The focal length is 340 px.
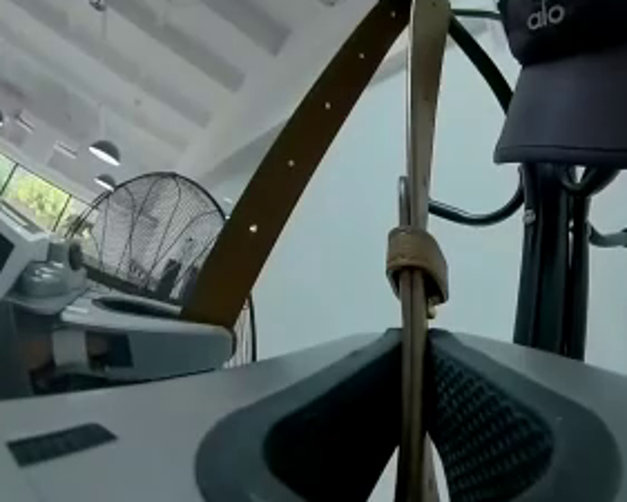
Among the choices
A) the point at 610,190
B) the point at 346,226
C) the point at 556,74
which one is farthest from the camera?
the point at 346,226

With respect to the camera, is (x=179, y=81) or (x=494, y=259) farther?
(x=179, y=81)

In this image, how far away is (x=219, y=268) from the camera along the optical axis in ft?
0.68

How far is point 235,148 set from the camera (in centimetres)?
262.5

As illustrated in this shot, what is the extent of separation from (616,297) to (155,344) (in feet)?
1.75

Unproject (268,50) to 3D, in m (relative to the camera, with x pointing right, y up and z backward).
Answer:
(-0.565, 2.027, -3.174)

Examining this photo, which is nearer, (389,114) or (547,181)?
(547,181)

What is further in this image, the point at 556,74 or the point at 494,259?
the point at 494,259

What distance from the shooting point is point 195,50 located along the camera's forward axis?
11.882ft

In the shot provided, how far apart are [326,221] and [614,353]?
2.975ft

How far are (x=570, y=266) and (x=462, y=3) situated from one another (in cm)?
110.7

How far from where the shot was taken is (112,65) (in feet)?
13.06

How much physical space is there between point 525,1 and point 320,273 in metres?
0.95

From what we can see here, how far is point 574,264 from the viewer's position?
19.5cm

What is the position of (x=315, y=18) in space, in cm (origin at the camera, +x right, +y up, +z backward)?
(-8.7, 201.3, -256.5)

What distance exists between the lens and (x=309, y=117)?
0.618 ft

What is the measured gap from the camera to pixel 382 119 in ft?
3.57

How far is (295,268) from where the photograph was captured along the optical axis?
1204 mm

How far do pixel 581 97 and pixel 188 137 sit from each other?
5.44 m

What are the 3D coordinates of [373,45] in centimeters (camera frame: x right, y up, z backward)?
(3.2, 12.7, -18.2)

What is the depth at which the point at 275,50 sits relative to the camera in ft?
10.47

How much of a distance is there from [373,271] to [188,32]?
4.00 meters

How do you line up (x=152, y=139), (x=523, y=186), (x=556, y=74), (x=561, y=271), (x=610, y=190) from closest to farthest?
(x=556, y=74) → (x=561, y=271) → (x=523, y=186) → (x=610, y=190) → (x=152, y=139)
